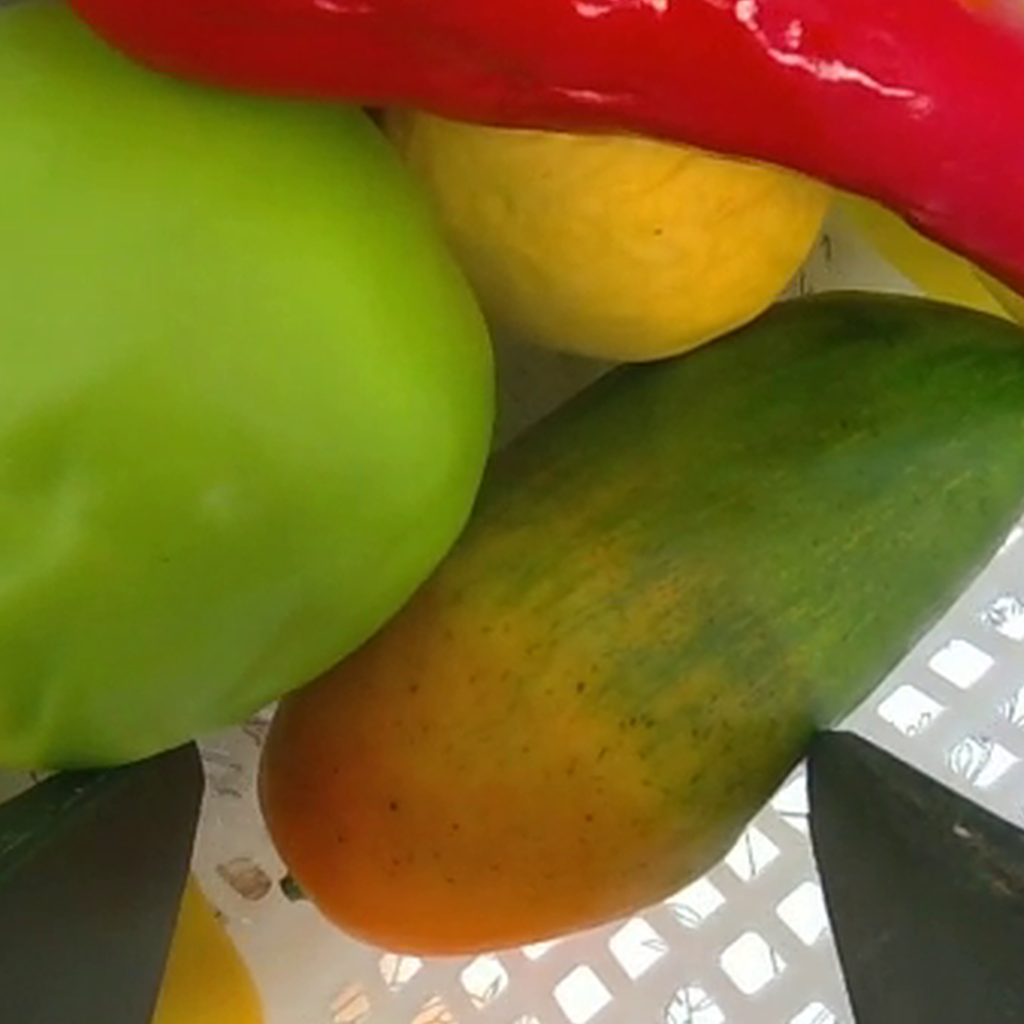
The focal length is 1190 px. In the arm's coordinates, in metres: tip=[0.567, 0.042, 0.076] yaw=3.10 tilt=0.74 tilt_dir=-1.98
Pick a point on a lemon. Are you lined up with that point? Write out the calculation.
Lemon: pixel (608, 228)
Where the gripper would land if lowered straight down: (497, 758)
Gap right in the picture ≈ 0.000 m
Gap up in the picture ≈ 0.061 m
Picture right, in the arm's axes = (cos(yaw), sin(yaw)) = (cos(3.10), sin(3.10)) = (-0.999, 0.042)
Picture up, in the arm's axes = (-sin(yaw), cos(yaw)) = (-0.042, -0.999)
Move = gap right × picture right + gap up × picture up = 0.000 × (-0.999, 0.042) + 0.061 × (-0.042, -0.999) = (-0.003, -0.061) m
Goal = tip + move = (0.567, 0.042) + (-0.003, -0.061) = (0.564, -0.019) m
Length of the move = √((-0.003)² + (-0.061)²) = 0.061 m
Lined up (within 0.02 m)? 0.061 ≥ 0.02, so no
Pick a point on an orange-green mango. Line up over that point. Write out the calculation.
Orange-green mango: pixel (669, 605)
Where the gripper would land if lowered straight down: (497, 758)
Gap right in the picture ≈ 0.011 m
Gap up in the picture ≈ 0.023 m
Picture right, in the arm's axes = (cos(yaw), sin(yaw)) = (cos(3.10), sin(3.10)) = (-0.999, 0.042)
Picture up, in the arm's axes = (-sin(yaw), cos(yaw)) = (-0.042, -0.999)
Move = gap right × picture right + gap up × picture up = 0.011 × (-0.999, 0.042) + 0.023 × (-0.042, -0.999) = (-0.012, -0.023) m
Goal = tip + move = (0.567, 0.042) + (-0.012, -0.023) = (0.555, 0.019) m
Length of the move = √((-0.012)² + (-0.023)²) = 0.026 m
Lined up before the move (within 0.02 m)? 0.026 ≥ 0.02, so no
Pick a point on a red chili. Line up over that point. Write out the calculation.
Red chili: pixel (623, 16)
Where the gripper would land if lowered straight down: (497, 758)
Gap right in the picture ≈ -0.008 m (as if seen from straight overhead; perspective puts the point's pixel right of the landing spot)
Gap up in the picture ≈ 0.073 m
Picture right, in the arm's axes = (cos(yaw), sin(yaw)) = (cos(3.10), sin(3.10)) = (-0.999, 0.042)
Picture up, in the arm's axes = (-sin(yaw), cos(yaw)) = (-0.042, -0.999)
Move = gap right × picture right + gap up × picture up = -0.008 × (-0.999, 0.042) + 0.073 × (-0.042, -0.999) = (0.005, -0.073) m
Goal = tip + move = (0.567, 0.042) + (0.005, -0.073) = (0.572, -0.031) m
Length of the move = √(0.005² + (-0.073)²) = 0.073 m
Lined up before the move (within 0.02 m)? 0.073 ≥ 0.02, so no
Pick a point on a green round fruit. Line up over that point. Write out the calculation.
Green round fruit: pixel (64, 379)
Where the gripper would land if lowered straight down: (497, 758)
Gap right in the picture ≈ -0.048 m
Gap up in the picture ≈ 0.047 m
Picture right, in the arm's axes = (cos(yaw), sin(yaw)) = (cos(3.10), sin(3.10)) = (-0.999, 0.042)
Picture up, in the arm's axes = (-sin(yaw), cos(yaw)) = (-0.042, -0.999)
Move = gap right × picture right + gap up × picture up = -0.048 × (-0.999, 0.042) + 0.047 × (-0.042, -0.999) = (0.046, -0.049) m
Goal = tip + move = (0.567, 0.042) + (0.046, -0.049) = (0.613, -0.007) m
Length of the move = √(0.046² + (-0.049)²) = 0.067 m
Lined up before the move (within 0.02 m)? 0.067 ≥ 0.02, so no
